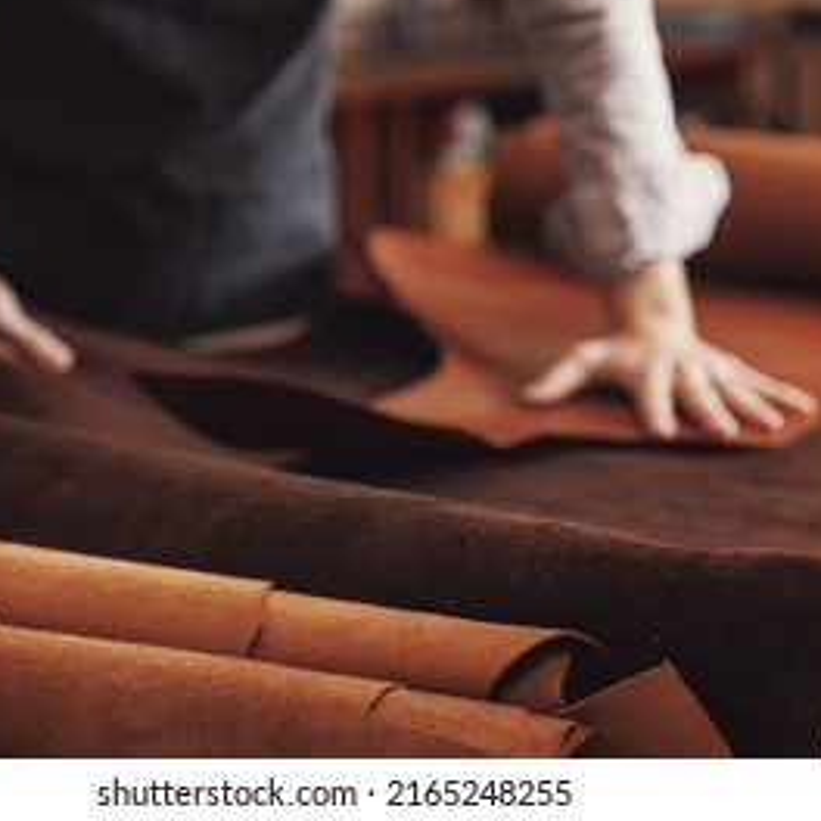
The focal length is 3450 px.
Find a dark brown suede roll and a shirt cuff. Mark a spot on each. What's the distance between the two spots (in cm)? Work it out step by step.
Dark brown suede roll: pixel (343, 545), depth ≈ 191.0 cm
Shirt cuff: pixel (639, 216), depth ≈ 248.5 cm
Offset across the image ≈ 30.0 cm
Depth offset = 248.5 − 191.0 = 57.5 cm
Straight-line distance = √(offset across the image² + depth offset²) = √(30.0² + 57.5²) = 64.9 cm
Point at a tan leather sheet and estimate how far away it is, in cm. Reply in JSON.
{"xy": [555, 312], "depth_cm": 273.0}
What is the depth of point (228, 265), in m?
2.879
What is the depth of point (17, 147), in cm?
282.5
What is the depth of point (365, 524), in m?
1.916
